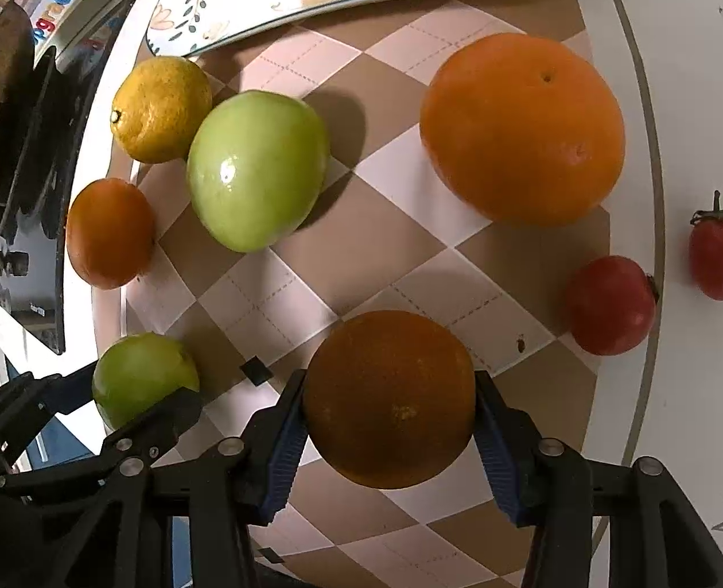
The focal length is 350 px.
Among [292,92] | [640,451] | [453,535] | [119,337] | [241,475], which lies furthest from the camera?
[119,337]

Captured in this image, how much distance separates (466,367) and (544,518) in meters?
0.049

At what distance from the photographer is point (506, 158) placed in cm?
7.4

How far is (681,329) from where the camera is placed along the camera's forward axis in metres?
0.092

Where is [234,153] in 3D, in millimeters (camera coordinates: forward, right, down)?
(102, -41, -44)

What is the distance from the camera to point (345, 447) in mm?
87

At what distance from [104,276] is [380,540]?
0.632 ft

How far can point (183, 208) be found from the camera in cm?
17.4

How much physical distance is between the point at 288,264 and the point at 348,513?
118 mm

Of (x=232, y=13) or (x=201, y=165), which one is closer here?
(x=201, y=165)

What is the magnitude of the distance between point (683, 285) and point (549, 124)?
88 mm

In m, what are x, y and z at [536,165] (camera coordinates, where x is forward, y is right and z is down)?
(0.072, 0.041, -0.030)

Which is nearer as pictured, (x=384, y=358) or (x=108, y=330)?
(x=384, y=358)

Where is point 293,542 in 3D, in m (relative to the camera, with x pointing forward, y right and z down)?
(0.158, -0.040, 0.137)

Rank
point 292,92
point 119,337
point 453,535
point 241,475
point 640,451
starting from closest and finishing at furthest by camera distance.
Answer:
1. point 241,475
2. point 640,451
3. point 453,535
4. point 292,92
5. point 119,337

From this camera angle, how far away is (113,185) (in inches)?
6.02

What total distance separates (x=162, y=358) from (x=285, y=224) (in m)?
0.077

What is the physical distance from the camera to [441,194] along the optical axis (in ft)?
0.409

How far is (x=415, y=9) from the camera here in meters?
0.123

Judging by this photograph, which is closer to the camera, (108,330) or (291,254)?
(291,254)

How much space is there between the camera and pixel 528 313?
0.115 m

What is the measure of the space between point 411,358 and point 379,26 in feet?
0.479

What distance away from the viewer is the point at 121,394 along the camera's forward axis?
0.375 feet
